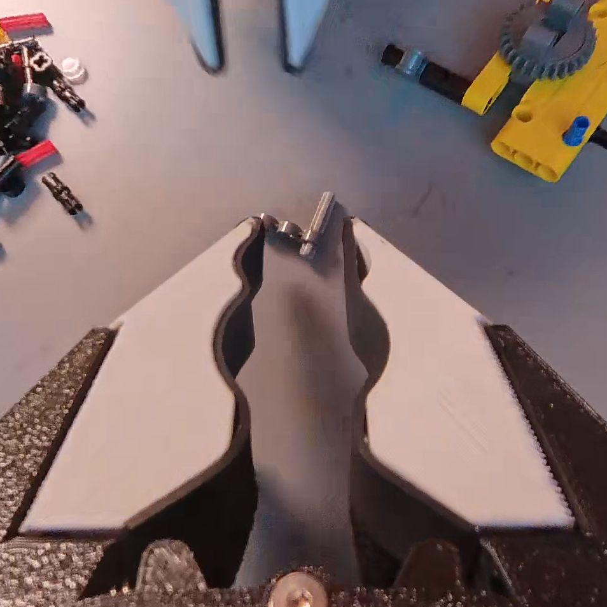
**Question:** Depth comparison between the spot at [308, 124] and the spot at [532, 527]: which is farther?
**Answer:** spot at [308, 124]

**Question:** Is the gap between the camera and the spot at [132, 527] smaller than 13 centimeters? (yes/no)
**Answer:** Yes

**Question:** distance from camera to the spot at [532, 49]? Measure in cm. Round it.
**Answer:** 15

